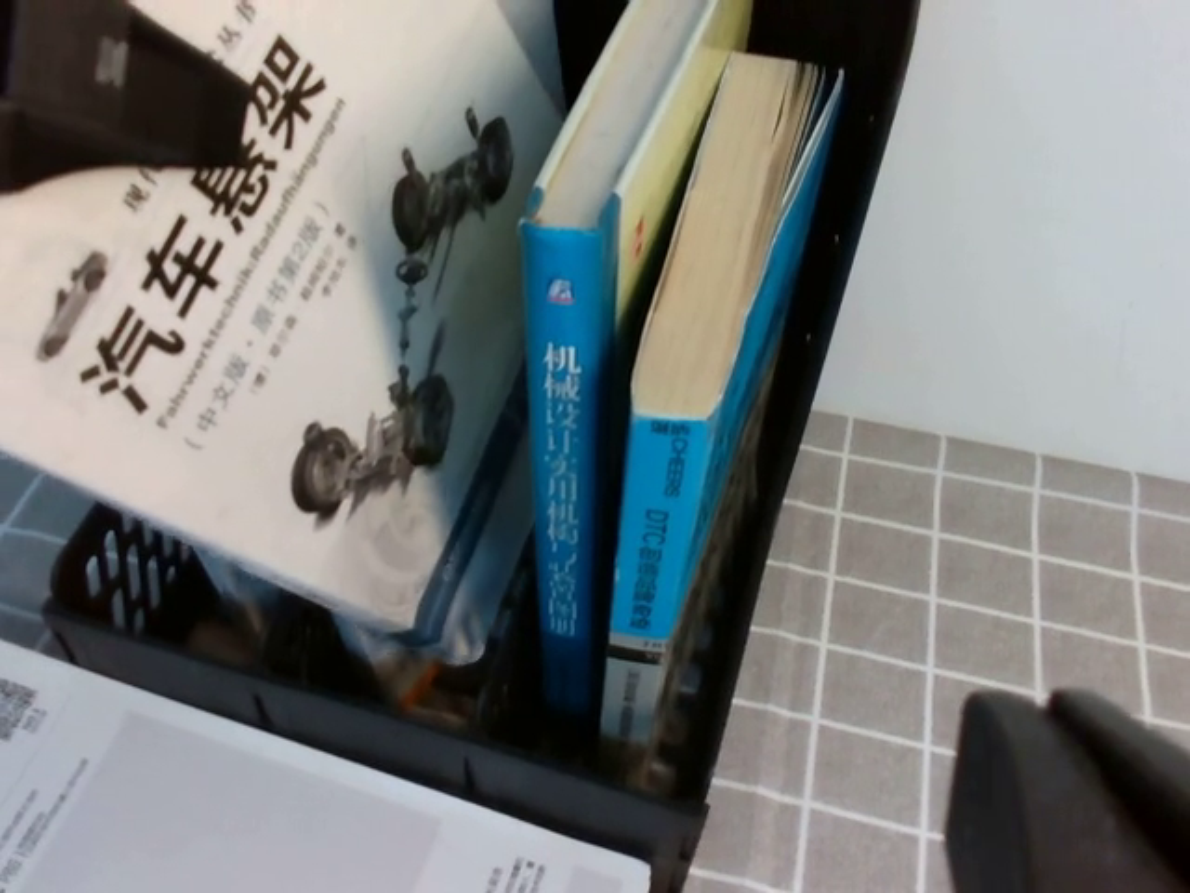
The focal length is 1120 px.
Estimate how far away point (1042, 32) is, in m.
0.437
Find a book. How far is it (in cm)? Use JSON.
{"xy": [720, 302], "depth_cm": 31.0}
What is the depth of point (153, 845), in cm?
40.2
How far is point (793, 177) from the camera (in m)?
0.350
